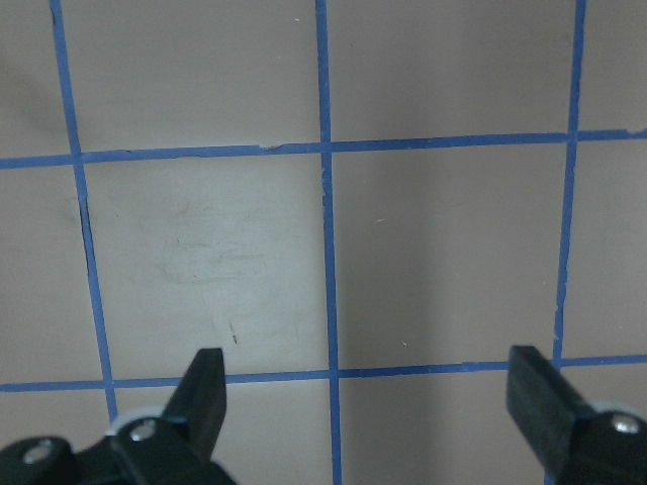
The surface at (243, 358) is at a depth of 49.8 cm.
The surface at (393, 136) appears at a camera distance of 45.3 cm.
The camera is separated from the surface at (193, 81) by 43.9 cm.
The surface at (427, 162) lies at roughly 45.9 cm from the camera.
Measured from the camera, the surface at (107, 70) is 43.5 cm away.
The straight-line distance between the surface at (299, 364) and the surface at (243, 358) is 6.0 cm.
